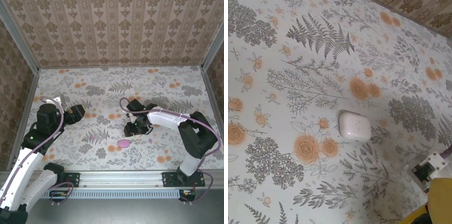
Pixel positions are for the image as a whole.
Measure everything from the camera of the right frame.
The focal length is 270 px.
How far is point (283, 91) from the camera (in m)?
0.404
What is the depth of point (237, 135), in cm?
33.6
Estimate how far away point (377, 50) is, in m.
0.592
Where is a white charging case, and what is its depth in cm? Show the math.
Pixel: (354, 126)
Endpoints: (352, 139), (357, 113)
Apparent size = sqrt((357 - 352)^2 + (139 - 113)^2) = 26 px
Real size: about 4.3 cm
Distance = focal length * real size / apparent size = 270 * 4.3 / 26 = 44.7 cm
